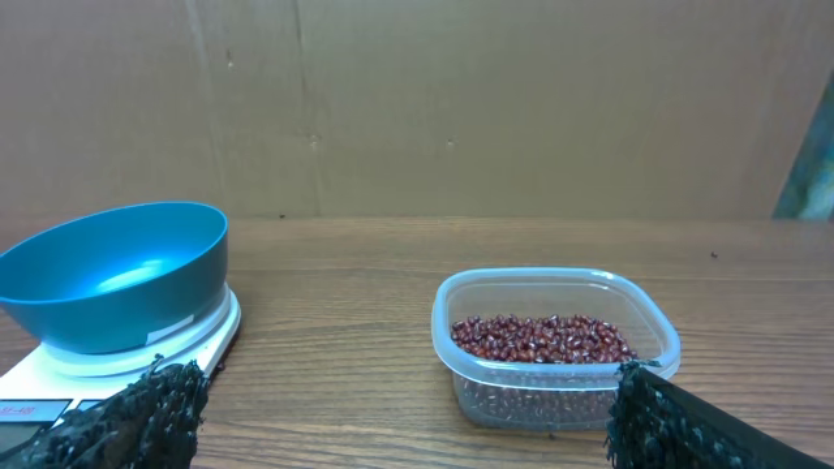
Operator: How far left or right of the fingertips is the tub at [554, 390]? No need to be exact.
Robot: right 0.08 meters
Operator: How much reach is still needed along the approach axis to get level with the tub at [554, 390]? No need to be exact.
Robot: 0.12 meters
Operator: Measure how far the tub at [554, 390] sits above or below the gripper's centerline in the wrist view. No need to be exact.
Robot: down 0.12 meters
